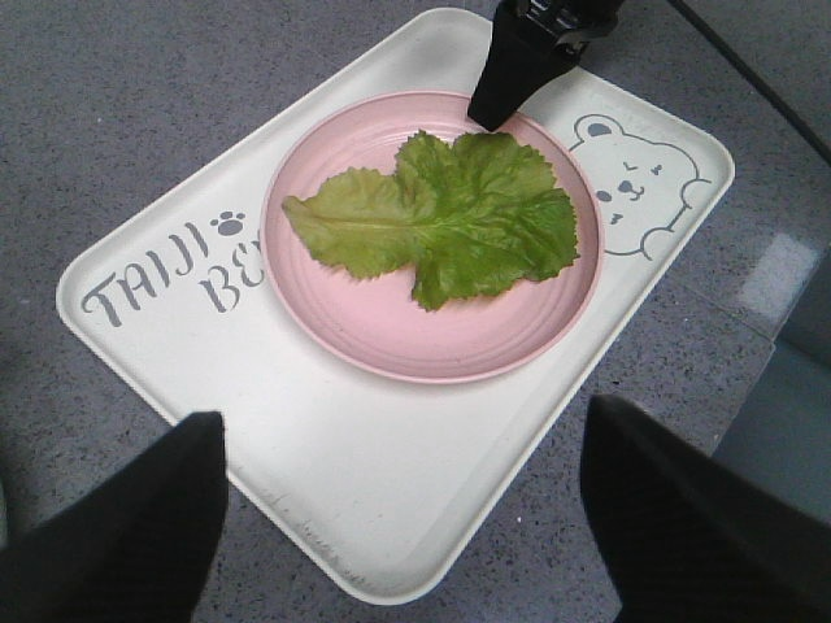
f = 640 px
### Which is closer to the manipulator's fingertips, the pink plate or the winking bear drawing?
The pink plate

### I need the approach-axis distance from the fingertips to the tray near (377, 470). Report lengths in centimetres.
16.6 centimetres

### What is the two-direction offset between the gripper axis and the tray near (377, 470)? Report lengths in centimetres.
Left by 0.9 centimetres, then down by 13.5 centimetres

